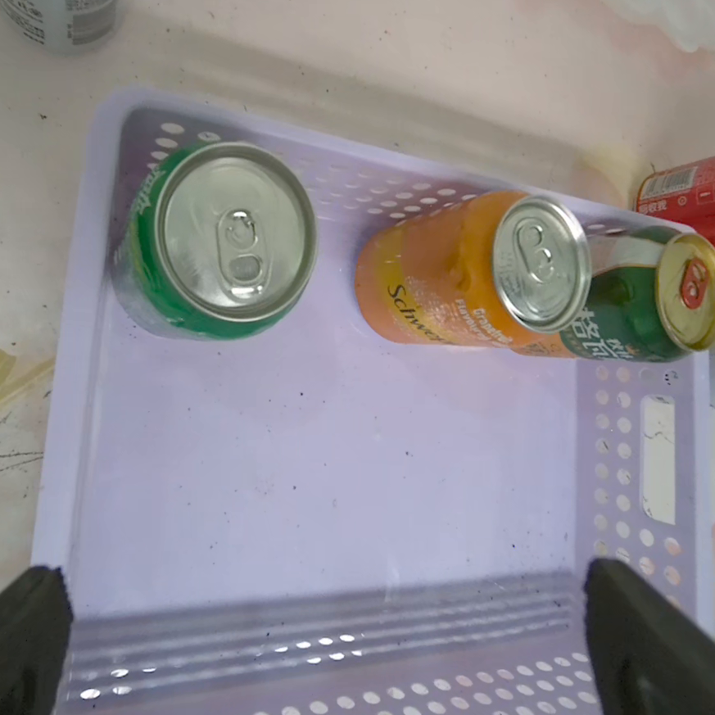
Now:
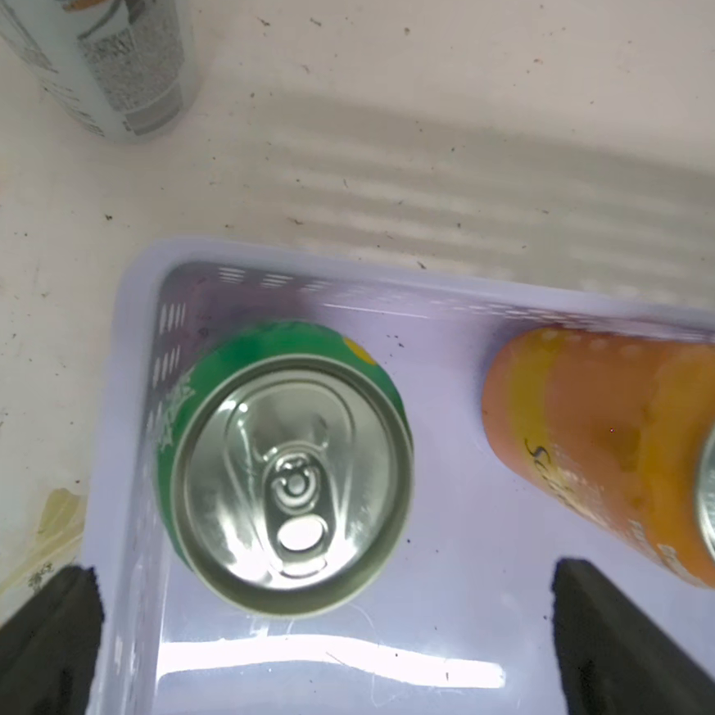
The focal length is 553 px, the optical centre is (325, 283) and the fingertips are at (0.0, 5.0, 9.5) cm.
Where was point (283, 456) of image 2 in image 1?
[231, 212]
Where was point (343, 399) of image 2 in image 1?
[270, 184]
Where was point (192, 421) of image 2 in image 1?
[167, 183]
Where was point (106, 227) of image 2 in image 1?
[40, 124]
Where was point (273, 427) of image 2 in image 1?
[224, 195]
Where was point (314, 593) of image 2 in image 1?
[252, 311]
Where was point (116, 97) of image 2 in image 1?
out of view
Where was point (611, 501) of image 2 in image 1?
[444, 293]
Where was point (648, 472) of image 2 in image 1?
[465, 262]
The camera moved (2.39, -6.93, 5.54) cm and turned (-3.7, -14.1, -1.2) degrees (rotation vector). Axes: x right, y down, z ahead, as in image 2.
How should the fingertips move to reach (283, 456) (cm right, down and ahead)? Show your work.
Same point in image 1: (231, 212)
Lens distortion: small
With the camera's turn undone = (231, 212) rotated by (3.7, 14.1, 1.2) degrees = (370, 176)
Disparity in y = 176 - 456 = -280 px
Pixels from centre = 176 - 283 = -107 px
Depth = (focal length * move down - pixels from centre * move ahead) / disparity = (553 * (-6.93) - (-107) * 5.54) / (-280) = (-3832.29 - (-592.78)) / (-280) = -3239.51 / (-280) = 11.6 cm
Right of the camera: about -0.9 cm
Down from the camera: about 3.4 cm
Offset = (right, down, depth) - fingertips = (-0.9, 3.4, 11.6) - (0.0, 5.0, 9.5) = (-0.9, -1.6, 2.1) cm
Between the fingers? no
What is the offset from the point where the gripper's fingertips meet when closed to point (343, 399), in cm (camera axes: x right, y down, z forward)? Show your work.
Same point in image 1: (270, 184)
Lens distortion: small
With the camera's turn undone = (270, 184) rotated by (3.7, 14.1, 1.2) degrees = (410, 146)
Disparity in y = 146 - 399 = -253 px
Pixels from centre = 146 - 283 = -137 px
Depth = (focal length * move down - pixels from centre * move ahead) / disparity = (553 * (-6.93) - (-137) * 5.54) / (-253) = (-3832.29 - (-758.98)) / (-253) = -3073.31 / (-253) = 12.1 cm
Right of the camera = (x - centre x) * depth / focal length = (343 - 325) * 12.1 / 553 = 0.4 cm
Down from the camera = (y - centre y) * depth / focal length = (399 - 283) * 12.1 / 553 = 2.5 cm
Offset = (right, down, depth) - fingertips = (0.4, 2.5, 12.1) - (0.0, 5.0, 9.5) = (0.4, -2.5, 2.6) cm
Between the fingers? no
